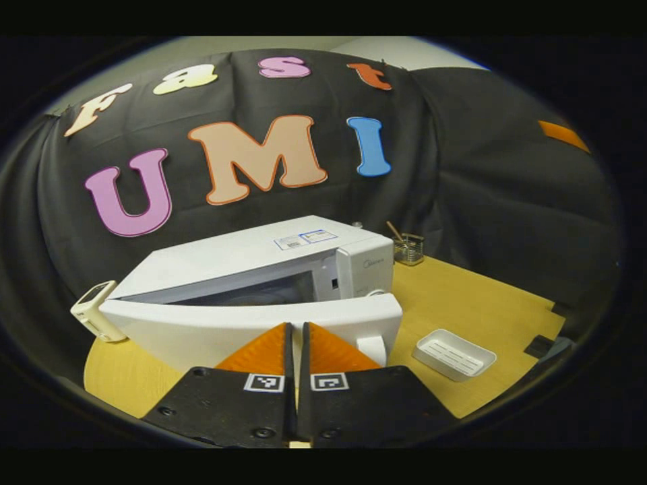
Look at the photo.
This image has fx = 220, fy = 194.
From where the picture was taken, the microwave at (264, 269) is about 25.8 cm away.
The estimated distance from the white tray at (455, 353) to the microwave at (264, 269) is 36.5 cm.
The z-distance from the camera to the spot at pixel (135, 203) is 42.2 cm.
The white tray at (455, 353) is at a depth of 28.2 cm.
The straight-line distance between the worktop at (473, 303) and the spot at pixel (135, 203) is 94.0 cm.
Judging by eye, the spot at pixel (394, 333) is 15.2 cm from the camera.
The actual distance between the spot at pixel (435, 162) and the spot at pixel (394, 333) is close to 95.7 cm.
